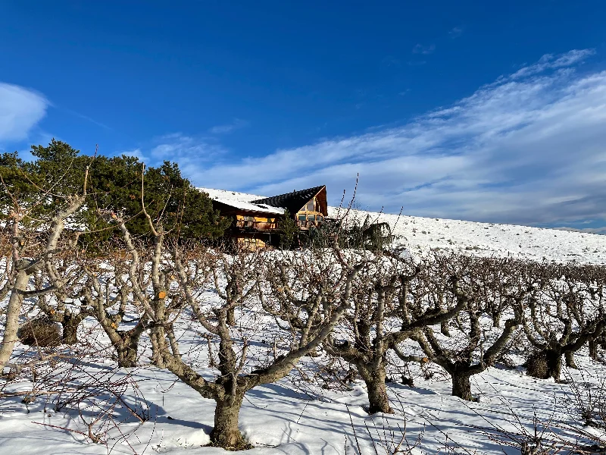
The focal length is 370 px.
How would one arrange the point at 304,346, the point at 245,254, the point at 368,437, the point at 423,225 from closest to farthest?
the point at 304,346 → the point at 368,437 → the point at 245,254 → the point at 423,225

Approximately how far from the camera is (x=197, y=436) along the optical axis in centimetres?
520

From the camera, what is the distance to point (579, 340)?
33.6ft

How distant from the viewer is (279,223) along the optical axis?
32375 mm

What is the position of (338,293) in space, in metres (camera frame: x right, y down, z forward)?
(0.57, 1.05, 5.91)

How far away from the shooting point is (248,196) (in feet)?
234

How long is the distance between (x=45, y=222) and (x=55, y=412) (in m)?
2.94

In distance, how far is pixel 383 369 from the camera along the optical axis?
23.5 ft

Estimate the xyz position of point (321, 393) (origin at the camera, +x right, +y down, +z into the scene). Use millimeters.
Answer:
(390, 3491, 7836)

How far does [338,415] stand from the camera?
661 centimetres

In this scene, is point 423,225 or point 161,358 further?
point 423,225

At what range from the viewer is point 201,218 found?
2702 cm

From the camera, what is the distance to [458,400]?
8.01 metres

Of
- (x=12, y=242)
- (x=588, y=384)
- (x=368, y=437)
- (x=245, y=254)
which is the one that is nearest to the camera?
(x=12, y=242)

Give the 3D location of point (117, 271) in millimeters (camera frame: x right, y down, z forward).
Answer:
(-5020, 1201, 10117)

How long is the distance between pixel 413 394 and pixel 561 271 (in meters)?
29.2

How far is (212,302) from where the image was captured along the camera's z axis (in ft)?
56.5

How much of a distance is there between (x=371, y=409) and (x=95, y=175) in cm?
2224

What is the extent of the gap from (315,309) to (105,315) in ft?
9.94

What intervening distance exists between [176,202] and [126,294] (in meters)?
16.1

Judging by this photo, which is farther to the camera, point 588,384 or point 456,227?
point 456,227

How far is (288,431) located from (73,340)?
24.3 ft
